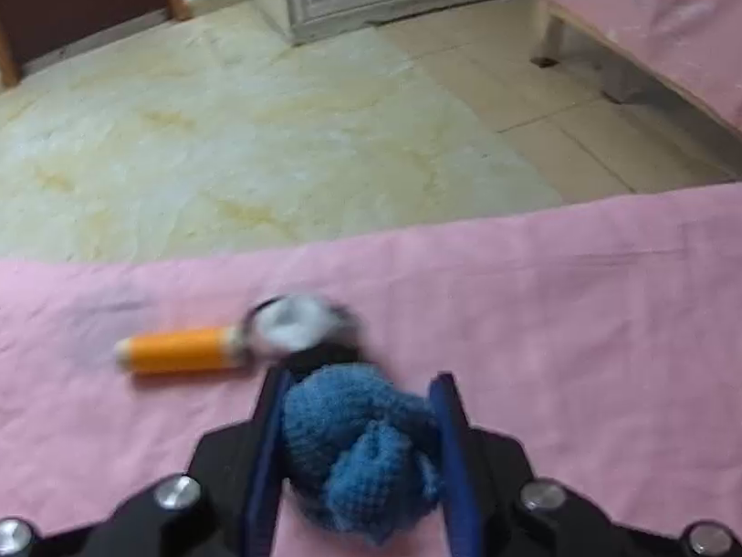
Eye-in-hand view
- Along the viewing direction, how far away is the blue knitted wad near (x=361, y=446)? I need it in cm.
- ~9.1 cm
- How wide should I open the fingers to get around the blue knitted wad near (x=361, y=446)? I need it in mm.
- ~27 mm
